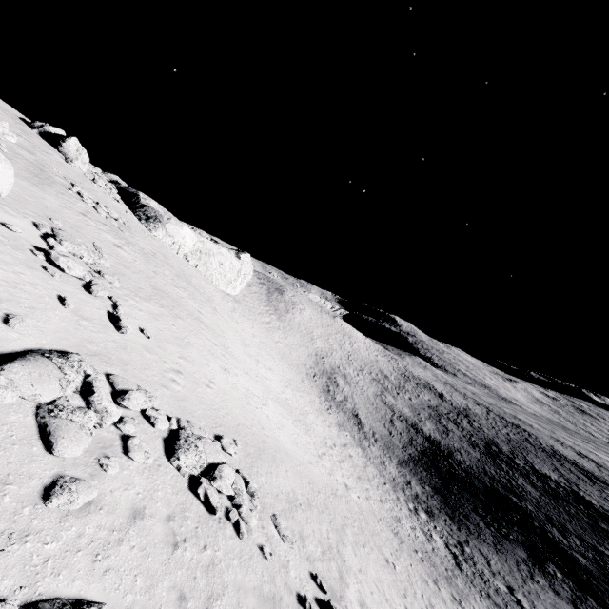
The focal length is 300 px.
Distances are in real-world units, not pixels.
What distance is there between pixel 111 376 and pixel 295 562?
919 cm

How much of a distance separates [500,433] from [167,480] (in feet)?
259

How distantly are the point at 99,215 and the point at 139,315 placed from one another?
593 inches

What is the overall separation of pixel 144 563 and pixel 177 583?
2.88 feet

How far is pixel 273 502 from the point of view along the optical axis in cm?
1311

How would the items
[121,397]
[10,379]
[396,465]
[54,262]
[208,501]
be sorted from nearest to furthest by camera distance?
1. [10,379]
2. [208,501]
3. [121,397]
4. [54,262]
5. [396,465]

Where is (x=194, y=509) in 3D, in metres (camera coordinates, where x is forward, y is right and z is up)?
(8.86, -3.20, -5.97)

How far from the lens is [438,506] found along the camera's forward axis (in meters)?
35.1

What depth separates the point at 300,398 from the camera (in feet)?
133

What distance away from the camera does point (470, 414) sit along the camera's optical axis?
240 ft

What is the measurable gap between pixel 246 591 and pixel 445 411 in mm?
70512

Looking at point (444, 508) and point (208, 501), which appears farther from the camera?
point (444, 508)

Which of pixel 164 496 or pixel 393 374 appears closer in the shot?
pixel 164 496

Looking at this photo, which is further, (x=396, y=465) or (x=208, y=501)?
(x=396, y=465)

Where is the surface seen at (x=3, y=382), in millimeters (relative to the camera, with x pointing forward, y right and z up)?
(6840, -6765, -1742)

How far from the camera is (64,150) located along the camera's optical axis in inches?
1362

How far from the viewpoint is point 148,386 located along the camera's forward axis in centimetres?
1227

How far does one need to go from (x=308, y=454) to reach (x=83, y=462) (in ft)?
64.9

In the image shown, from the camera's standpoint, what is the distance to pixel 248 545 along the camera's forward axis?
31.1ft

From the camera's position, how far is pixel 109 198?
117 ft

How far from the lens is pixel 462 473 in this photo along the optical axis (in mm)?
45156

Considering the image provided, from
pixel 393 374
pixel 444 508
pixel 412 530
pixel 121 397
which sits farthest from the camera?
pixel 393 374

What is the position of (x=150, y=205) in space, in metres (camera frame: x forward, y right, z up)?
(41.44, -20.91, 13.53)
